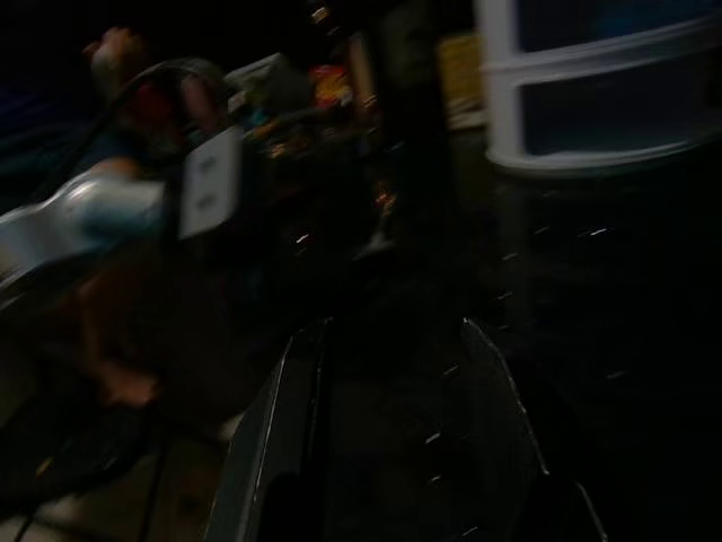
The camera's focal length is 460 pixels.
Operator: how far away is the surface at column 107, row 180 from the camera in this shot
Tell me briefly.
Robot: About 29 centimeters.
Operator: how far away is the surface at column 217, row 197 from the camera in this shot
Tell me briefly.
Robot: About 22 centimeters.
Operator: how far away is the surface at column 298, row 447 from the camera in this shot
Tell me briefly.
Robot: About 7 centimeters.
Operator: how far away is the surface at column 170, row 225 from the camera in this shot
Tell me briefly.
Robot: About 28 centimeters.
